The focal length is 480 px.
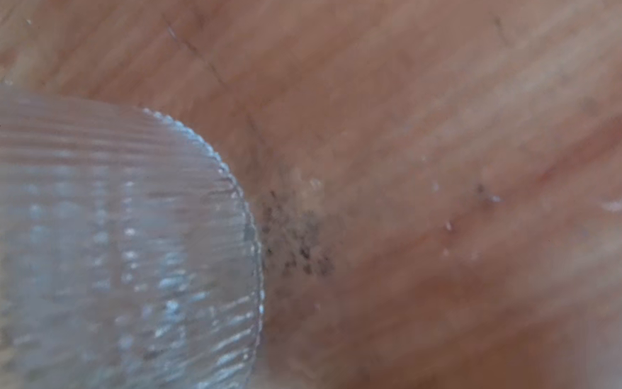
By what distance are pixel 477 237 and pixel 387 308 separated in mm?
24

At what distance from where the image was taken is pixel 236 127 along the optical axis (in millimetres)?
121

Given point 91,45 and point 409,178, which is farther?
point 91,45

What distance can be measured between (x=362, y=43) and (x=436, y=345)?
0.066 m

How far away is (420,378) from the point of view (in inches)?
4.10

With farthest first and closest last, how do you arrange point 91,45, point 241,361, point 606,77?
point 91,45, point 241,361, point 606,77

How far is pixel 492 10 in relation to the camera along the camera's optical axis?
0.100 m

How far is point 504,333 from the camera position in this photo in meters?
0.098

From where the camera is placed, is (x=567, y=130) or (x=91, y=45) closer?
(x=567, y=130)

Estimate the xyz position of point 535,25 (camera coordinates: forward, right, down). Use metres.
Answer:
(0.097, 0.048, -0.034)

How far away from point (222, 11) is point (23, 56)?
0.069m

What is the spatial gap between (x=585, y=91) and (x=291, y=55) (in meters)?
0.066

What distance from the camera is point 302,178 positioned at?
11.5 centimetres

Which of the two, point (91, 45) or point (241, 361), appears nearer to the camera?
point (241, 361)

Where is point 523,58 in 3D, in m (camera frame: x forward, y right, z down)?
(0.097, 0.045, -0.027)

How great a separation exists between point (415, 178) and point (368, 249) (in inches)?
0.72

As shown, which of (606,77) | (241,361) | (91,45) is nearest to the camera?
(606,77)

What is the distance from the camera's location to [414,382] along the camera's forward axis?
0.342 ft

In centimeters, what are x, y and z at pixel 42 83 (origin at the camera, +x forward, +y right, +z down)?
(14.4, -8.0, -3.1)

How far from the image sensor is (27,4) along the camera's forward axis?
0.483 feet

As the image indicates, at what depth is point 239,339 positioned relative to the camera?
0.111 meters

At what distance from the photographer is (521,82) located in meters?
0.098
